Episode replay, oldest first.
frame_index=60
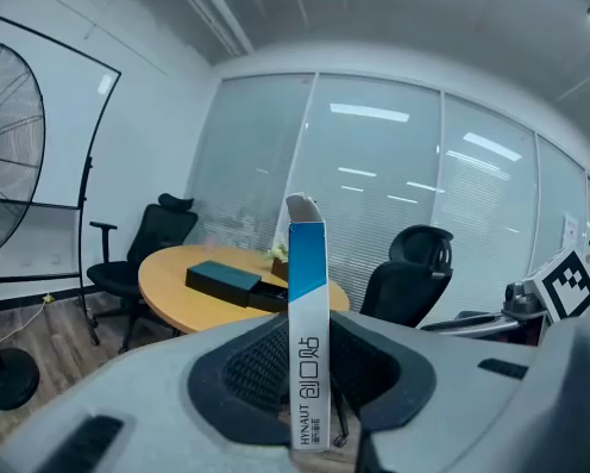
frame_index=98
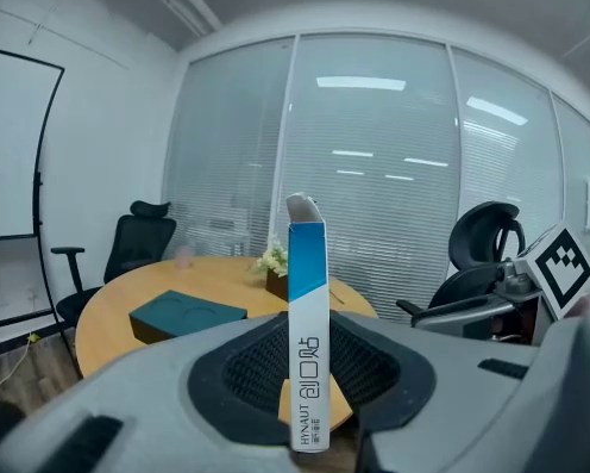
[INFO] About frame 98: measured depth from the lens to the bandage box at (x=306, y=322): 0.097 m.
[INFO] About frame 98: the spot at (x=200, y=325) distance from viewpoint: 0.344 m.
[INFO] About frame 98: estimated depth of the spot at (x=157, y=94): 1.086 m.
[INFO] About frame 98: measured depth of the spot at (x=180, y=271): 0.721 m.
